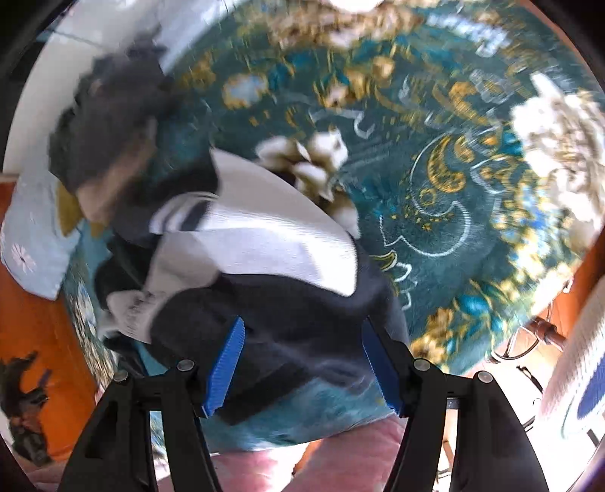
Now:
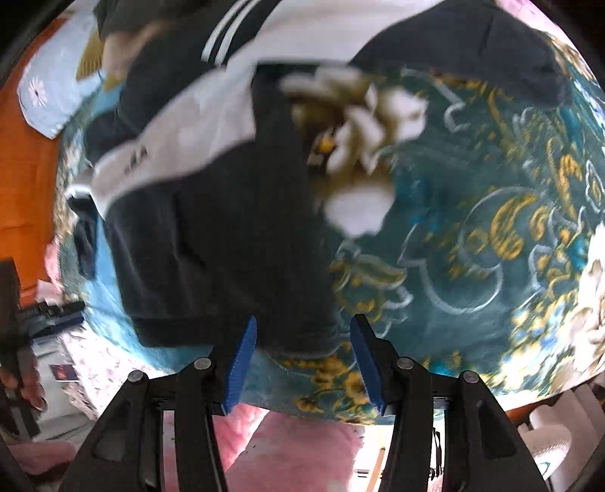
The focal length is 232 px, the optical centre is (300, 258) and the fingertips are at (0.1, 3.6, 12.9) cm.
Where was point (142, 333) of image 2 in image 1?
[225, 416]
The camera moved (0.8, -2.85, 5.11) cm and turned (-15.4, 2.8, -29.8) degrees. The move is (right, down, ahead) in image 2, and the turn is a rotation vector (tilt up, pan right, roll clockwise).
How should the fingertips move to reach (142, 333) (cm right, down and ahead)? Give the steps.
Same point in image 1: (225, 416)
Lens distortion: too large to triangulate
Depth by eye ≈ 22.0 cm
Right of the camera ≈ -19.0 cm
Down from the camera ≈ 9.1 cm
From the fingertips = (right, down, depth) - fingertips = (-19.0, 9.1, 22.0) - (0.1, 3.6, 12.9) = (-19.1, 5.5, 9.1) cm
Between the fingers? no
